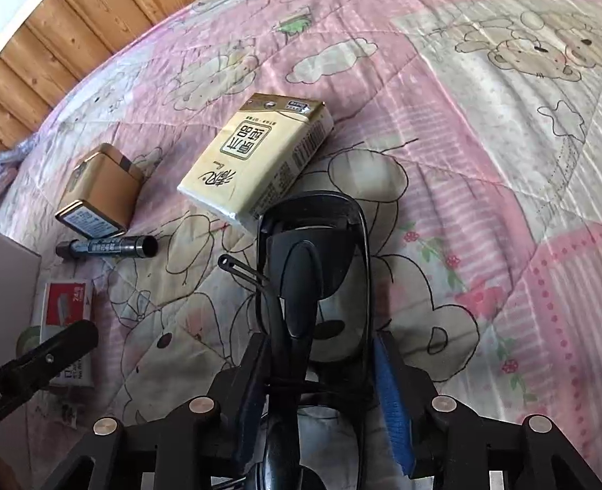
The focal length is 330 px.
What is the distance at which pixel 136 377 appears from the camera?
155 millimetres

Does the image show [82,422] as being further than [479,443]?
Yes

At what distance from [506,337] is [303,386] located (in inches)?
2.98

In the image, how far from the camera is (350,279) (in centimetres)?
13.5

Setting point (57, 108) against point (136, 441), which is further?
point (57, 108)

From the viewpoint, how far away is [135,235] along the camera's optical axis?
19.1 centimetres

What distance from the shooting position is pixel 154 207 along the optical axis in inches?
8.26

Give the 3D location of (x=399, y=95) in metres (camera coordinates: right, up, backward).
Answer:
(0.056, 0.088, -0.172)

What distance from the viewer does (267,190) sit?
0.500 ft

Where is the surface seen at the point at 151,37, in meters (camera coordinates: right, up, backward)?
(-0.245, 0.334, -0.414)

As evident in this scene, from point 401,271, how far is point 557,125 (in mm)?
120

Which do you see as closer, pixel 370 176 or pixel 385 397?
pixel 385 397

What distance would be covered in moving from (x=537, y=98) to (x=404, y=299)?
0.140 meters

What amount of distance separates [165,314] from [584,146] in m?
0.239

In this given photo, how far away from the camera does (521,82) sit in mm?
145

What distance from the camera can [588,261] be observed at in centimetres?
9.7

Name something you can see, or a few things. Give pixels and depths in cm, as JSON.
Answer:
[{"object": "pink quilt", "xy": [509, 127], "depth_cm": 13.7}, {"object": "tissue pack", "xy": [258, 159], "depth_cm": 15.3}, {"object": "sunglasses", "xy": [309, 324], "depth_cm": 11.2}]

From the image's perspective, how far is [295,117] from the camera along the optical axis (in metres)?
0.157
